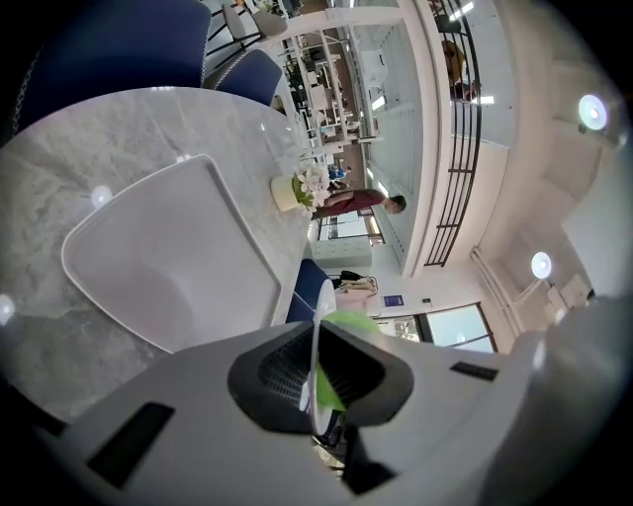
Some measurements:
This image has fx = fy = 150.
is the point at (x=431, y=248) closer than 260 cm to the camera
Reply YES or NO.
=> NO
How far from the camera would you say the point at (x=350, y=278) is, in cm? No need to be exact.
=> 363 cm
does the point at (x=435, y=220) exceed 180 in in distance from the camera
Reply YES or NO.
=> NO
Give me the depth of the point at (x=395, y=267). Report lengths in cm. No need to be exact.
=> 405 cm
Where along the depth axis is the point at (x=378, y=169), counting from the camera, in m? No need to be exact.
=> 4.53 m
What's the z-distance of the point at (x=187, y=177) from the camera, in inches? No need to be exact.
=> 7 in
